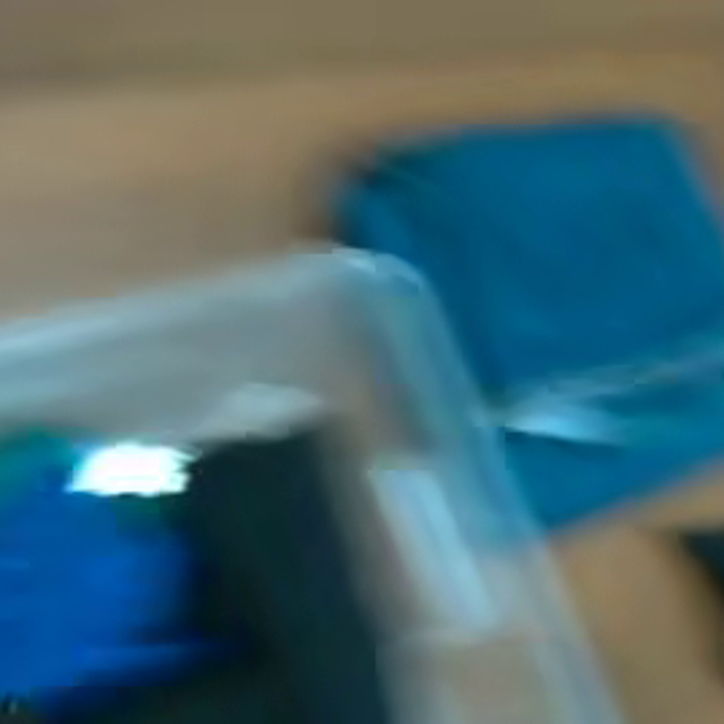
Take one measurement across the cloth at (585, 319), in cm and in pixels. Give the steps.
Physical size ~ 26.6 cm
Opposite edges: (479, 129), (676, 480)
Size in pixels = sqrt((676 - 479)**2 + (480 - 129)**2) = 403 px
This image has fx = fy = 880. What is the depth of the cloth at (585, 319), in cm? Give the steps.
Depth = focal length * physical size / size in pixels = 880 * 26.6 / 403 = 58.1 cm
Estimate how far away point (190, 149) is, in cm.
52.3
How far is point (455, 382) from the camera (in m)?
0.503
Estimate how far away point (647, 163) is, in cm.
64.7
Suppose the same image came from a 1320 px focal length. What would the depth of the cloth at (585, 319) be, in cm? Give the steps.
Depth = focal length * physical size / size in pixels = 1320 * 26.6 / 403 = 87.1 cm
